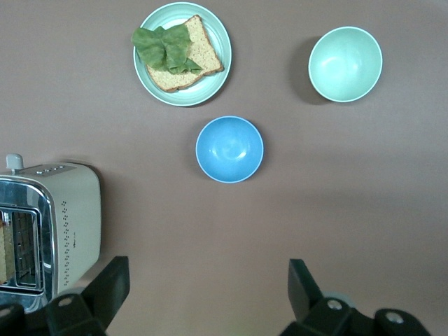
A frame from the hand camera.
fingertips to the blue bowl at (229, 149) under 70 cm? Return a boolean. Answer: True
